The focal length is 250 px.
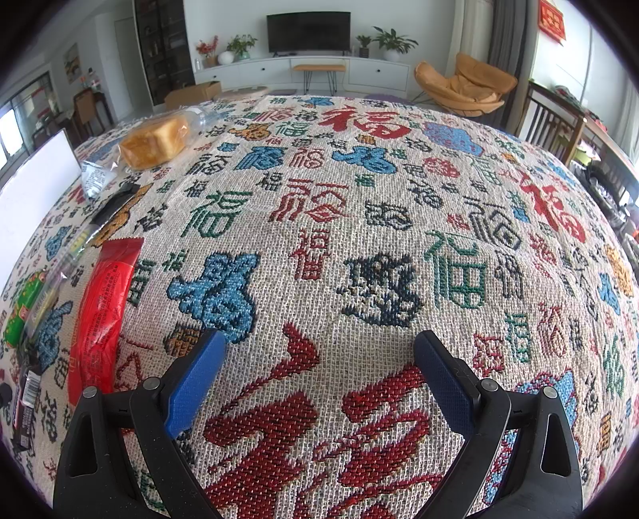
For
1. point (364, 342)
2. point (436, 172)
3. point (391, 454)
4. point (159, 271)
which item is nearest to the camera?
point (391, 454)

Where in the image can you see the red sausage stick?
(102, 311)

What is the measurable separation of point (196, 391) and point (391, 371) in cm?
8.5

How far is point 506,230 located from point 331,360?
0.176 m

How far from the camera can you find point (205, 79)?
201.6 centimetres

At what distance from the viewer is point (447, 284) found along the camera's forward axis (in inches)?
5.08

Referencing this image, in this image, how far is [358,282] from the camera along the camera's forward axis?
0.133 metres

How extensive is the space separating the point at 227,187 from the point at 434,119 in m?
0.330

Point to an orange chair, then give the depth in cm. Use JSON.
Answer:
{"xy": [467, 86], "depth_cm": 124.1}

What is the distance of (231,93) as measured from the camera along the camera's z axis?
2014 millimetres

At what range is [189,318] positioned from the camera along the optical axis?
0.393ft

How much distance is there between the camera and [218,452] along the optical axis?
0.079 meters

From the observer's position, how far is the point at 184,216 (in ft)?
0.549

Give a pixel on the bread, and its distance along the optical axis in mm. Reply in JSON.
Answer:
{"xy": [155, 137], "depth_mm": 201}

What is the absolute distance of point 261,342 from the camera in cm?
11.2

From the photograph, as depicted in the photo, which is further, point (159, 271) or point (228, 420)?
point (159, 271)

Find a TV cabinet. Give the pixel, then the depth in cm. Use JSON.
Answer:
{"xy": [266, 74], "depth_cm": 197.1}

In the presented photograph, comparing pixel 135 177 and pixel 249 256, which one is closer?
pixel 249 256

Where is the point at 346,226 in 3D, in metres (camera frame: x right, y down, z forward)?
(0.019, -0.024, 0.156)

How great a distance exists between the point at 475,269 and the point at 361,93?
8.426ft

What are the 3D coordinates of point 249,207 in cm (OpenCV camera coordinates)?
(-4.9, -4.2, 17.2)
